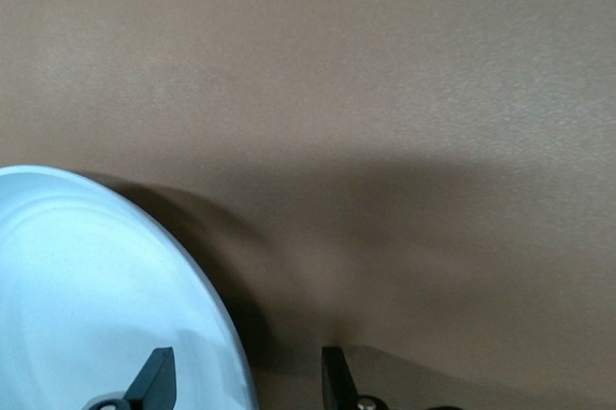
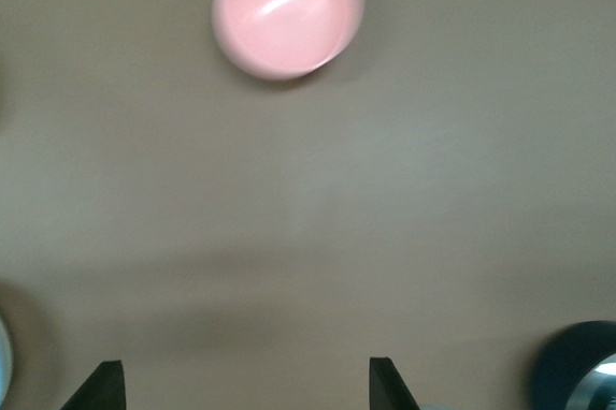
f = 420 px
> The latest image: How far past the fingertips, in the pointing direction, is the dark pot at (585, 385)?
19.0 cm.
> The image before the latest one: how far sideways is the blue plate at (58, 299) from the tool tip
Left by 9.7 cm.
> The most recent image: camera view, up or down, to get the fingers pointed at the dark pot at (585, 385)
Down.
